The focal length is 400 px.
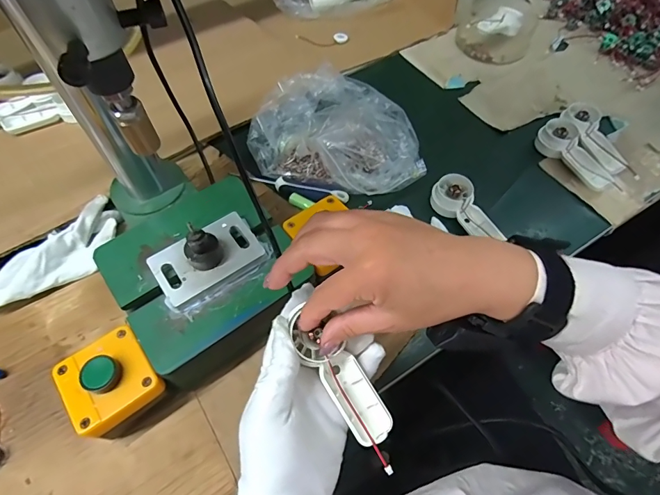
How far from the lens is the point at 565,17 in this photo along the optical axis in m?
0.681

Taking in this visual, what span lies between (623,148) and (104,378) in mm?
650

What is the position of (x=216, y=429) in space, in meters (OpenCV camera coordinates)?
(-0.103, 0.165, 0.365)

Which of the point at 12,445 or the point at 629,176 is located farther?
the point at 629,176

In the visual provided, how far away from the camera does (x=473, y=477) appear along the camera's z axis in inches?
13.68

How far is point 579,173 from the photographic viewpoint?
496 mm

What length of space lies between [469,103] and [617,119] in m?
0.199

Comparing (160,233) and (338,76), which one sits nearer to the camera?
(160,233)

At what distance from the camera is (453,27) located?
660 mm

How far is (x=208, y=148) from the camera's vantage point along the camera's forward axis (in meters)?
0.530

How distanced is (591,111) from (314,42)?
1.399ft

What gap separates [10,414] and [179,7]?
376 millimetres

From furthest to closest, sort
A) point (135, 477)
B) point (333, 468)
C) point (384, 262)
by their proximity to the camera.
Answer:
point (135, 477), point (333, 468), point (384, 262)

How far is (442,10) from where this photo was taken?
2.150 ft

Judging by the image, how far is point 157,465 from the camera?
0.349 meters

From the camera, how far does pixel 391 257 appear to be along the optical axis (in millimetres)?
237

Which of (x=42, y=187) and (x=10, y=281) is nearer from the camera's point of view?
(x=10, y=281)

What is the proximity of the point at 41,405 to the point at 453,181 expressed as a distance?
1.578 ft

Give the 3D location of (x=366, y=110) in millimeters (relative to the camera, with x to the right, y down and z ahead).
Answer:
(47, -176, 518)

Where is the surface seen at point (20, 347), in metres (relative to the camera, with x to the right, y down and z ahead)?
(-0.306, 0.099, 0.398)

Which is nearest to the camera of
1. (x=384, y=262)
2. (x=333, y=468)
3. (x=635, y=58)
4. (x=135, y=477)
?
(x=384, y=262)

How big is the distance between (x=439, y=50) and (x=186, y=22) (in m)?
0.487

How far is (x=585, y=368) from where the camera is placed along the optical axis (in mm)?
289
